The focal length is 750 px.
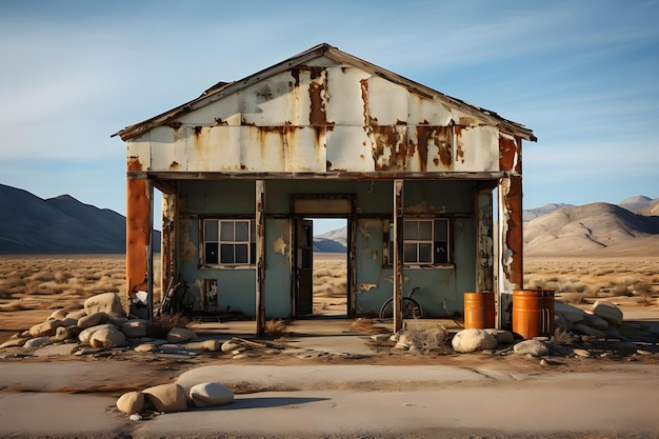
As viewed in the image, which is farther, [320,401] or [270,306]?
[270,306]

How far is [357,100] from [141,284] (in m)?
5.27

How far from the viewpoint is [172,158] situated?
13.9 meters

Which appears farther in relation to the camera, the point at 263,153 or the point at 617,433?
the point at 263,153

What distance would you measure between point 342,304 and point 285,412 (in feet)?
52.6

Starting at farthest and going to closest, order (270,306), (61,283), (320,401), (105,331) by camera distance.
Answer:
1. (61,283)
2. (270,306)
3. (105,331)
4. (320,401)

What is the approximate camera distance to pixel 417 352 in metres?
12.1

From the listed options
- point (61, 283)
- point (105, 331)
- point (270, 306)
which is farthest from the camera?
point (61, 283)

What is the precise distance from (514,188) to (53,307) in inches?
562

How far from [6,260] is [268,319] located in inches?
2575

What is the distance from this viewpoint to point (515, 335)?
520 inches

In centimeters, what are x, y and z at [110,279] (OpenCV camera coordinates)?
(-1102, 301, 3756)

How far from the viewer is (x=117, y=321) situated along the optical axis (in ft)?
43.3

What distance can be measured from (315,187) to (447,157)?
447 centimetres

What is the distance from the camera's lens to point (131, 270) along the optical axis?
45.0ft

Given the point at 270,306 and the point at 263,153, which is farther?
the point at 270,306

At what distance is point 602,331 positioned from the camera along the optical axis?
1445 cm

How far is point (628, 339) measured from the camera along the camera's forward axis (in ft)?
46.1

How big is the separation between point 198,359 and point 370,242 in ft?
23.1

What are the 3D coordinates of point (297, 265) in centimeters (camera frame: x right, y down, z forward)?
(-76, 109, 1762)

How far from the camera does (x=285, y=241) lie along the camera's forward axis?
17484 millimetres

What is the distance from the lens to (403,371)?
1027cm

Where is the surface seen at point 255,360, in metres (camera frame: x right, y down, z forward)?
(-1.13, 2.14, 11.36)
